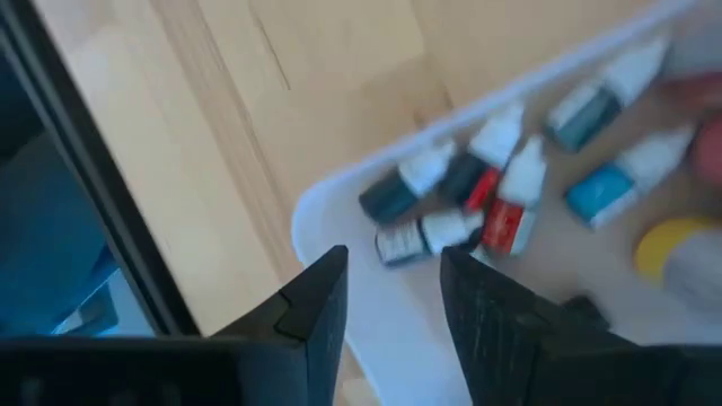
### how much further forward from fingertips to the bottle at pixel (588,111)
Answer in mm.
The bottle at pixel (588,111): 47 mm.

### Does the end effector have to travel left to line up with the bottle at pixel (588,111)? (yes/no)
no

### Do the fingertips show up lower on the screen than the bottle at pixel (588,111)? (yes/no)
Yes.

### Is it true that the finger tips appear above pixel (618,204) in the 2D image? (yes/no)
No.

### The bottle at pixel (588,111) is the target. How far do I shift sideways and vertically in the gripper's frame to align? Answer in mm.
Move 77 mm right and 40 mm up.

